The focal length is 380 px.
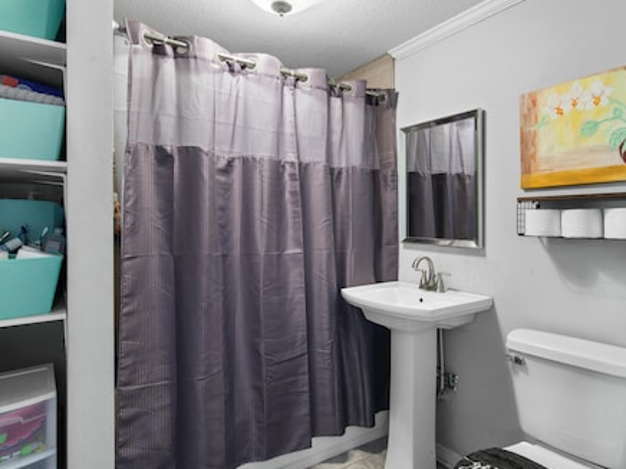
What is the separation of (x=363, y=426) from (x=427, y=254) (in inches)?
41.9

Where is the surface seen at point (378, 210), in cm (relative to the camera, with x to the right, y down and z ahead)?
(41, -16, 236)

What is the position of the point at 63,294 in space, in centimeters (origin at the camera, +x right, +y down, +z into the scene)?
(-102, 24, 160)

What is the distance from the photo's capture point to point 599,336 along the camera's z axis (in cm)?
147

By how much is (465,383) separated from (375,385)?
21.4 inches

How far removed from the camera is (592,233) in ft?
4.46

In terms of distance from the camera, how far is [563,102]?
153 centimetres

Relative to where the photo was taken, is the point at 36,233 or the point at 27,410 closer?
the point at 27,410

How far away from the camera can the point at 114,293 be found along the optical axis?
1.58 metres

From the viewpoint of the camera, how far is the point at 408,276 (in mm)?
2326

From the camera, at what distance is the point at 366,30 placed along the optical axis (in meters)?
2.06

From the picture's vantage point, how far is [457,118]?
1981mm

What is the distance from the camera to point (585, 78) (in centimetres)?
147

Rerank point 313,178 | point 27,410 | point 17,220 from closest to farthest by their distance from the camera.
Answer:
point 27,410
point 17,220
point 313,178

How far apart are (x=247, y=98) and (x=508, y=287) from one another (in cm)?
157

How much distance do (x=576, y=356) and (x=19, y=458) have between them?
1.91m

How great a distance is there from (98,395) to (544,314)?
5.95ft

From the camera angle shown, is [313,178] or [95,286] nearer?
[95,286]

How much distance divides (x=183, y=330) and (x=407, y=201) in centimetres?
145

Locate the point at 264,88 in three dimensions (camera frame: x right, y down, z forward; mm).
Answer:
(-246, -756, 1929)

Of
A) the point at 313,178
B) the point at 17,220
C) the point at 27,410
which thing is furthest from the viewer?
the point at 313,178

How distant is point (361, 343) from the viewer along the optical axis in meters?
2.23

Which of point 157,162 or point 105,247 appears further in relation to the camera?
point 157,162
